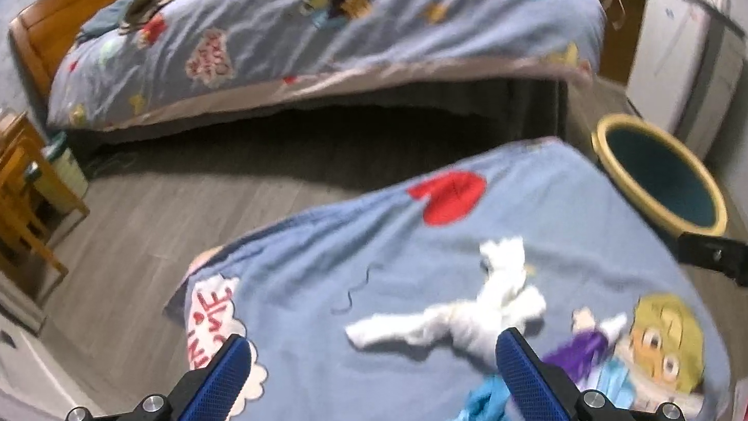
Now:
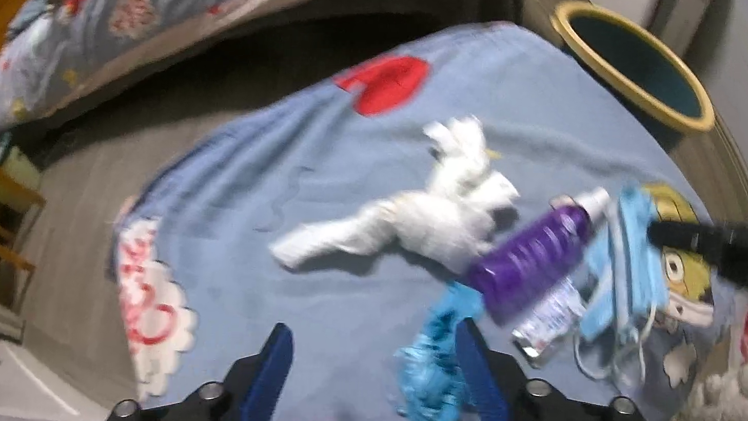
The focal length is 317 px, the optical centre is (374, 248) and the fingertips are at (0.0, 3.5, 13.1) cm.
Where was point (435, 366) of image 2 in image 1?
out of view
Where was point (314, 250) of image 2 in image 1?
[381, 337]
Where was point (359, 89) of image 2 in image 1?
[427, 199]
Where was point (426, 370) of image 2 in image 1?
out of view
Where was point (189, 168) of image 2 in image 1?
[270, 242]
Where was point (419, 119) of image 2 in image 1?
[474, 233]
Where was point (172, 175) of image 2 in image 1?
[252, 243]
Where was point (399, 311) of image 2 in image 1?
[445, 393]
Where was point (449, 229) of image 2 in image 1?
[490, 333]
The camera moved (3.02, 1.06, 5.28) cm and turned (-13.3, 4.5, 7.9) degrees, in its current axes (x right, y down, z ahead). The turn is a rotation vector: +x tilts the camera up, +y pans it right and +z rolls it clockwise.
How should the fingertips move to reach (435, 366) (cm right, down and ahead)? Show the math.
Same point in image 1: out of view, so can't triangulate
Depth ≈ 14.8 cm
Right of the camera ≈ 3.0 cm
Down from the camera ≈ 5.9 cm
From the fingertips = (right, down, depth) − fingertips = (3.0, 5.9, 14.8) − (0.0, 3.5, 13.1) = (3.0, 2.4, 1.7) cm
If I closed now, would that point be between the fingertips? no
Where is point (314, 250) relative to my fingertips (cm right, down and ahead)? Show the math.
Same point in image 1: (381, 337)
Lens distortion: small
Without the rotation = (381, 337) rotated by (13.3, -4.5, -7.9) degrees = (363, 261)
Parallax in x = 363 − 314 = 49 px
Pixels from centre = 363 − 374 = -11 px
Depth = (focal length × move right − pixels from centre × move ahead) ÷ parallax = (317 × 3.02 − (-11) × 5.28) ÷ 49 = (957.34 − (-58.08)) ÷ 49 = 1015.42 ÷ 49 = 20.7 cm
Right of the camera = (x − centre x) × depth ÷ focal length = (314 − 374) × 20.7 ÷ 317 = -3.9 cm
Down from the camera = (y − centre y) × depth ÷ focal length = (250 − 248) × 20.7 ÷ 317 = 0.1 cm
From the fingertips = (right, down, depth) − fingertips = (-3.9, 0.1, 20.7) − (0.0, 3.5, 13.1) = (-3.9, -3.4, 7.6) cm
If I closed now, would that point be between the fingertips? no
